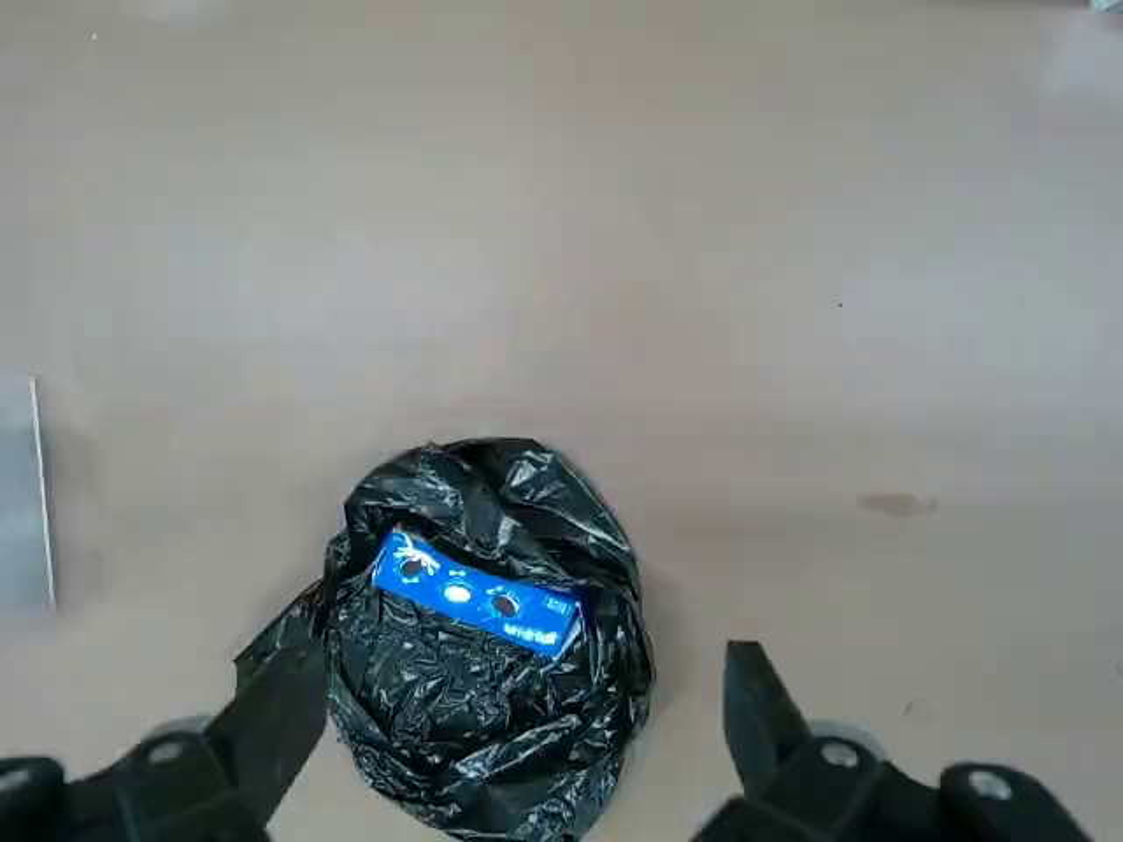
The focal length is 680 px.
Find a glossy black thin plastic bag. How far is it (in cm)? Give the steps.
Location: (497, 741)
Edges: (380, 792), (591, 488)
Span in pixels = √((591 − 380)² + (792 − 488)²) = 370 px
True span ≈ 35.3 cm
Distance from the camera = focal length × true span ÷ span in pixels = 680 × 35.3 ÷ 370 = 64.9 cm
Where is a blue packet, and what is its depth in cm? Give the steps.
Location: (536, 618)
Edges: (378, 556), (578, 631)
Span in pixels = √((578 − 378)² + (631 − 556)²) = 214 px
True span ≈ 18.5 cm
Distance from the camera = focal length × true span ÷ span in pixels = 680 × 18.5 ÷ 214 = 58.8 cm
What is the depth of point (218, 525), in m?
0.648
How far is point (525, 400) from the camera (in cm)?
63.1
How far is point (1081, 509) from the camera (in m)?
0.636
